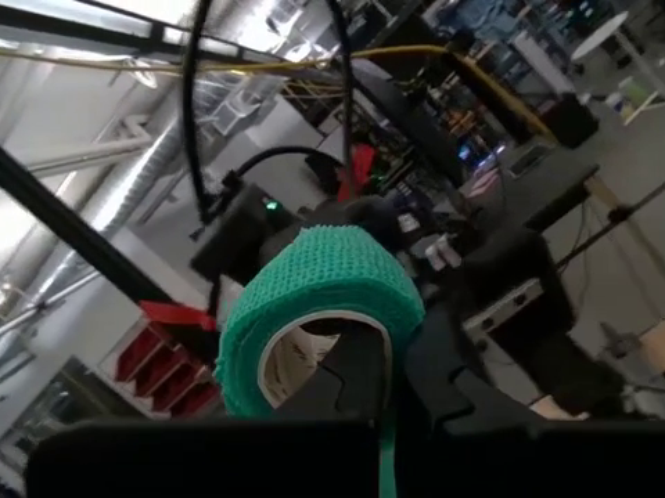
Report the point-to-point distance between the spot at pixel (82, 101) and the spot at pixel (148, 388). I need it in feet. 10.7
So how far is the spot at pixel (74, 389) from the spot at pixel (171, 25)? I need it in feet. 14.8
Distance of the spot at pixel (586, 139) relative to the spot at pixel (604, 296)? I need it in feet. 6.5
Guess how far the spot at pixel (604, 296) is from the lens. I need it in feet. 6.7
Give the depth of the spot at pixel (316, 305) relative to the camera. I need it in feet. 0.3
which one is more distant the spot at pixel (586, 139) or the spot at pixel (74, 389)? spot at pixel (74, 389)
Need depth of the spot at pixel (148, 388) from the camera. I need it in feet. 17.0
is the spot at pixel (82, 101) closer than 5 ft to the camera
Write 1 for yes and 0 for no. 0
